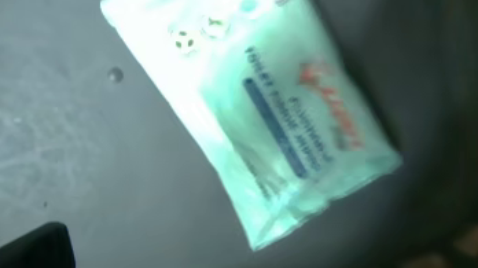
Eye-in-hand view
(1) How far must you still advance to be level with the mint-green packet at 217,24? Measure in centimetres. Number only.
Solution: 11.0
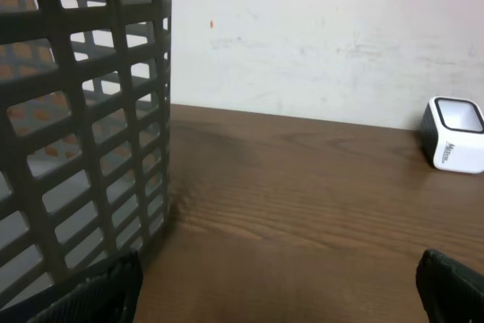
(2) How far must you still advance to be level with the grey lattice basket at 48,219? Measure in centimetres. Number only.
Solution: 4.6
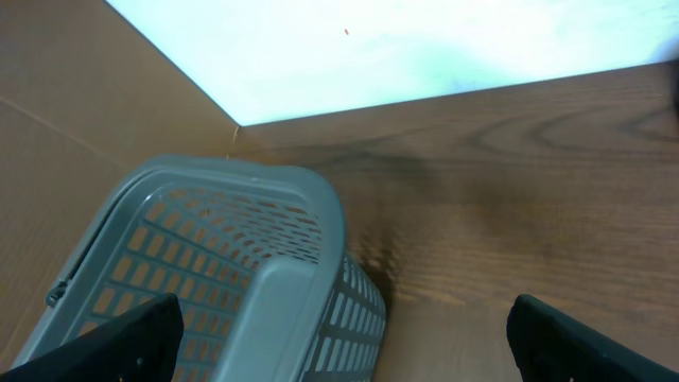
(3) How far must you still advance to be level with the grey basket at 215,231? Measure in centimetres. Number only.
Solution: 32.6
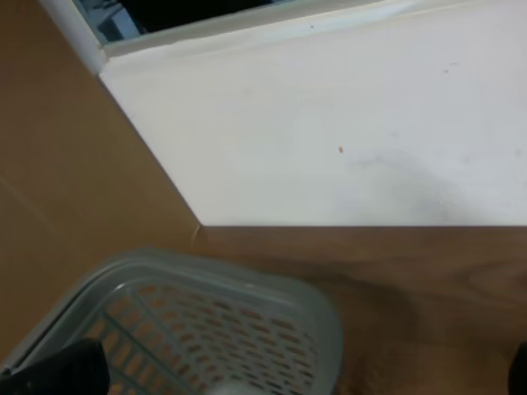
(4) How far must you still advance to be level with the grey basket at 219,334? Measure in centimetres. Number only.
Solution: 29.8
